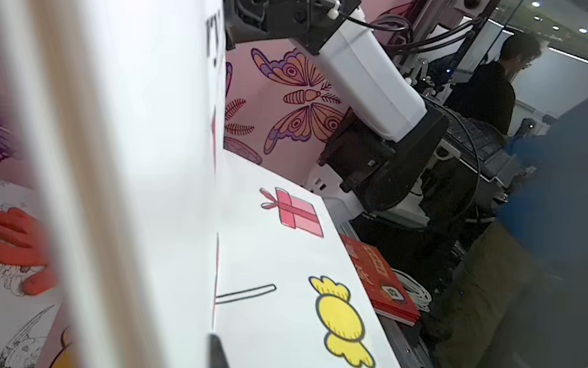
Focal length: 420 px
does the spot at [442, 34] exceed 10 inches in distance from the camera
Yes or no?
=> Yes
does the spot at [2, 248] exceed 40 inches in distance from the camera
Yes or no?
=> No
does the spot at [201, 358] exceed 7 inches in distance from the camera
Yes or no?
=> No
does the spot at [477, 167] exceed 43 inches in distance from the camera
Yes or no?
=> No
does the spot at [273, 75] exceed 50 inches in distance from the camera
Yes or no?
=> No
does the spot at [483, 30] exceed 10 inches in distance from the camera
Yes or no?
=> Yes
